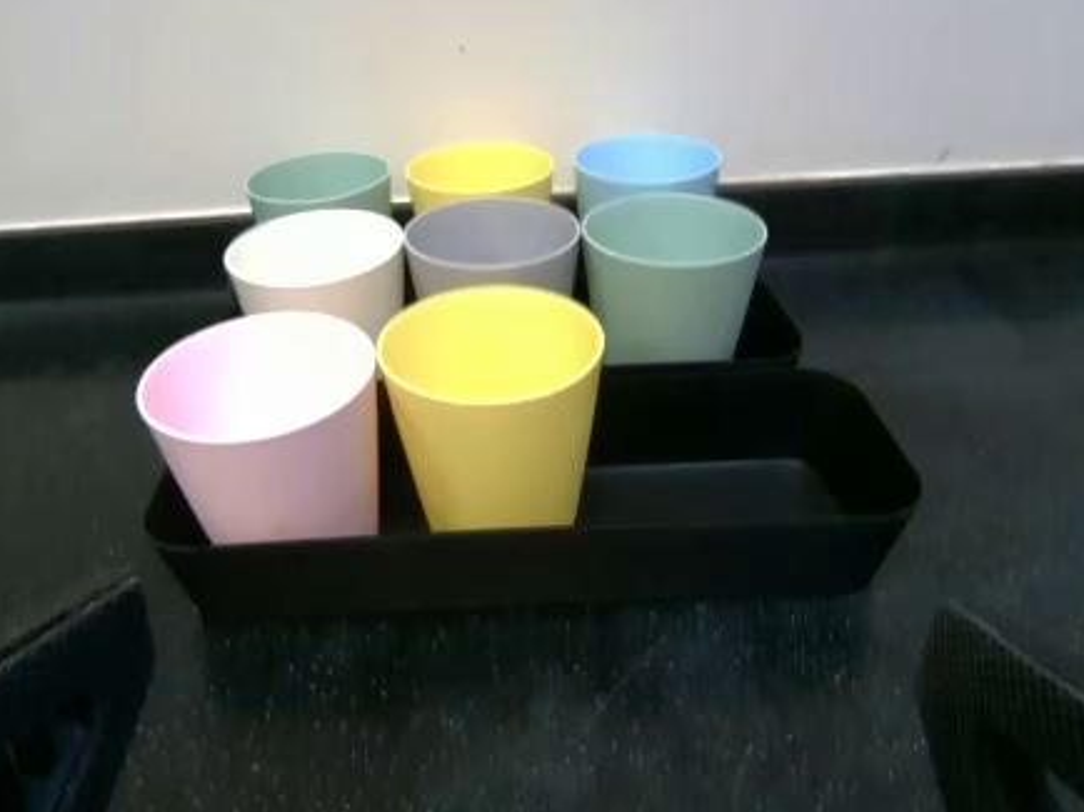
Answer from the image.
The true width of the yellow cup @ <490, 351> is 6.4 centimeters.
